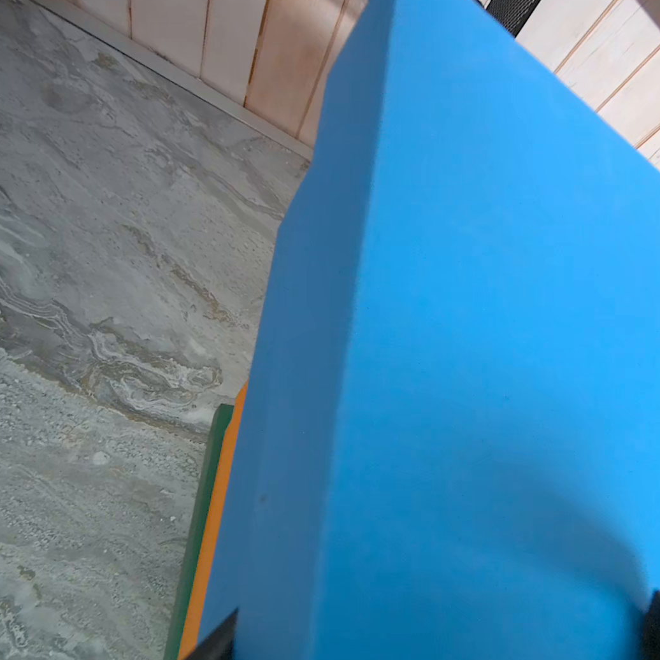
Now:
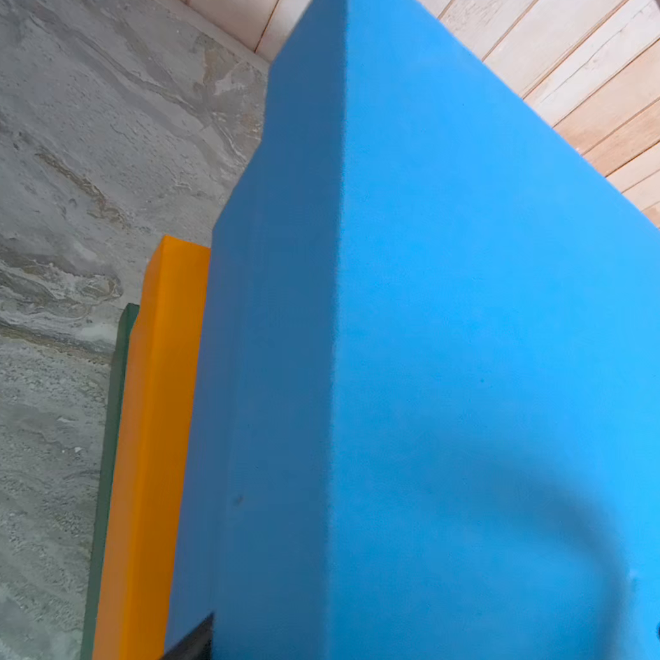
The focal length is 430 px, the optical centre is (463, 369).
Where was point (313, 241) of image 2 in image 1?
moved
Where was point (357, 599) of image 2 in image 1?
moved
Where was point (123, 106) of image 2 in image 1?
[239, 226]
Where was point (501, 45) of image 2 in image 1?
hidden
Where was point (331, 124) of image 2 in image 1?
moved
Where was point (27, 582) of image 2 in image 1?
[120, 637]
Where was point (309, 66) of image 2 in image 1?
moved
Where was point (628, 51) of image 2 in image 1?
out of view
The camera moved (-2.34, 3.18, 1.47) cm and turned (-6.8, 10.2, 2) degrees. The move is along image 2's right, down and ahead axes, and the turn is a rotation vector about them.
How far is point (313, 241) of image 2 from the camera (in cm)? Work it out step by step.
In image 1: it moved, so can't triangulate
Estimated depth ≈ 7.8 cm
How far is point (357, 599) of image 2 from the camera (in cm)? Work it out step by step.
In image 1: it moved, so can't triangulate
Estimated depth ≈ 6.3 cm
